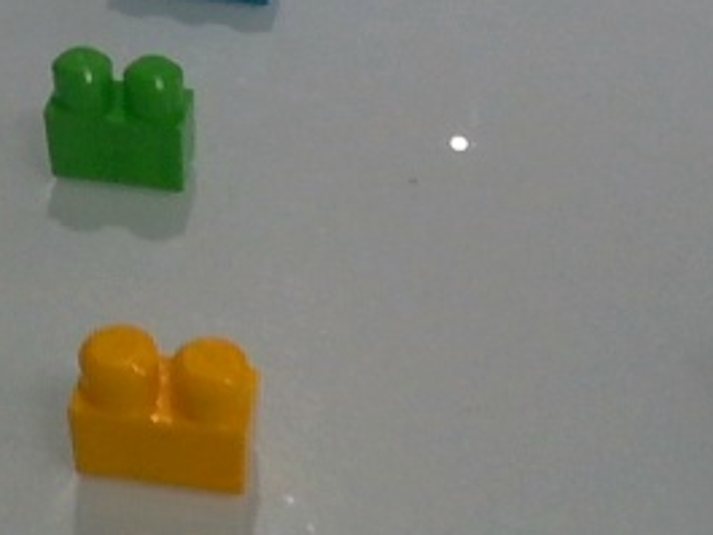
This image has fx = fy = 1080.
Which one's further back, the spot at pixel (106, 138) or the spot at pixel (52, 377)?
That's the spot at pixel (106, 138).
Estimate the camera's range to the spot at pixel (65, 326).
About 17.9 in from the camera.
How far is the spot at pixel (73, 240) away from the spot at pixel (65, 326)?
Around 2.1 in.
Distance from the spot at pixel (235, 321) to the spot at pixel (106, 138)?
Estimated: 4.4 in.
How far does the camera sit from the spot at pixel (235, 321)?
Depth: 18.3 in.
